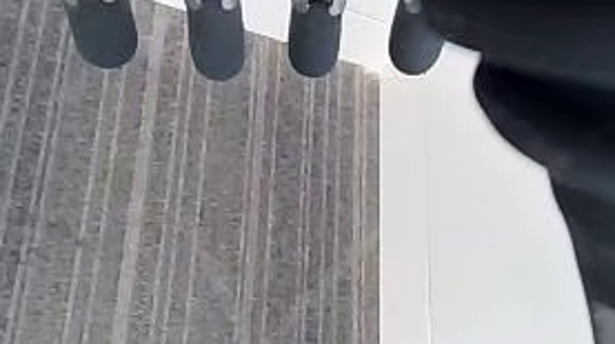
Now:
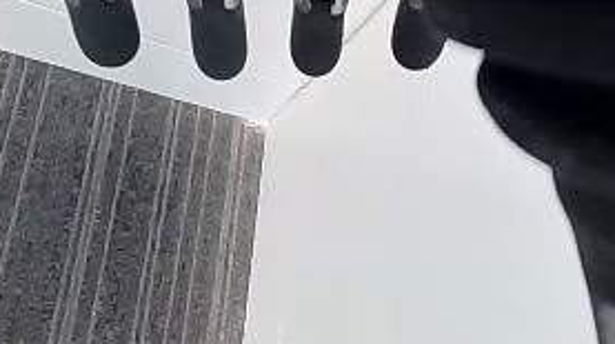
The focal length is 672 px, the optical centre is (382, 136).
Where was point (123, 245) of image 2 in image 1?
[283, 169]
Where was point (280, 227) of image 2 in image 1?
[408, 152]
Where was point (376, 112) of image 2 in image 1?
hidden
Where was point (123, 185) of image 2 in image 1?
[277, 121]
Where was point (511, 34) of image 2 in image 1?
on the gripper
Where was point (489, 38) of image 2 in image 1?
on the gripper
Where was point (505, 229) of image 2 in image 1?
out of view
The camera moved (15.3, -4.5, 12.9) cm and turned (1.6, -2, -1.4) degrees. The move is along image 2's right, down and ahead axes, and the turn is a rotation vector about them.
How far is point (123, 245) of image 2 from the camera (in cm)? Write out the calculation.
Same point in image 1: (283, 169)
Lens distortion: small
Corrected for the turn = (283, 169) rotated by (-1.6, 2, 1.4) degrees = (306, 186)
Shift in x = 306 − 123 = 183 px
Pixels from centre = 306 − 382 = -76 px
Depth = (focal length × move right − pixels from centre × move ahead) ÷ shift = (672 × 15.3 − (-76) × 12.9) ÷ 183 = (10281.6 − (-980.4)) ÷ 183 = 11262 ÷ 183 = 61.5 cm
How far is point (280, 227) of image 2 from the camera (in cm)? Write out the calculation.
Same point in image 1: (408, 152)
Lens distortion: small
Corrected for the turn = (408, 152) rotated by (-1.6, 2, 1.4) degrees = (431, 172)
Shift in x = 431 − 280 = 151 px
Pixels from centre = 431 − 382 = 49 px
Depth = (focal length × move right − pixels from centre × move ahead) ÷ shift = (672 × 15.3 − 49 × 12.9) ÷ 151 = (10281.6 − 632.1) ÷ 151 = 9649.5 ÷ 151 = 63.9 cm
